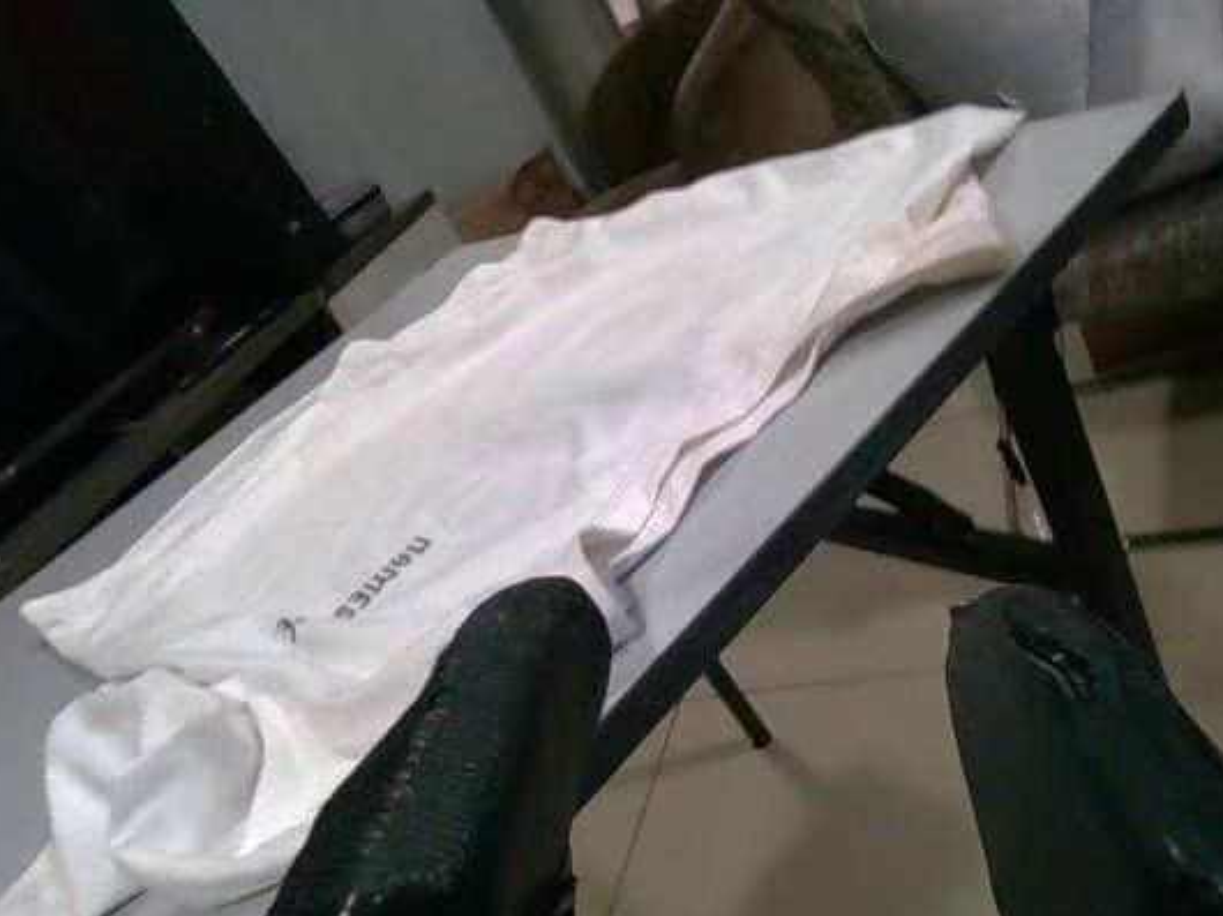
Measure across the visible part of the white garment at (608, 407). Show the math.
Actual span ≈ 50.8 cm
Edges: (49, 796), (1017, 123)
Apparent span = √((1017 − 49)² + (796 − 123)²) = 1179 px
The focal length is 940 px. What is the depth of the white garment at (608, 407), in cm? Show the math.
Depth = focal length × actual span / apparent span = 940 × 50.8 / 1179 = 40.5 cm
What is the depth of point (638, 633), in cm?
28.7
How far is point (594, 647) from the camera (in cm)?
10.1
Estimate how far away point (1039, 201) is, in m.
0.378
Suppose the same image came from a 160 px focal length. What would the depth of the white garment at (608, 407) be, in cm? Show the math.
Depth = focal length × actual span / apparent span = 160 × 50.8 / 1179 = 6.9 cm
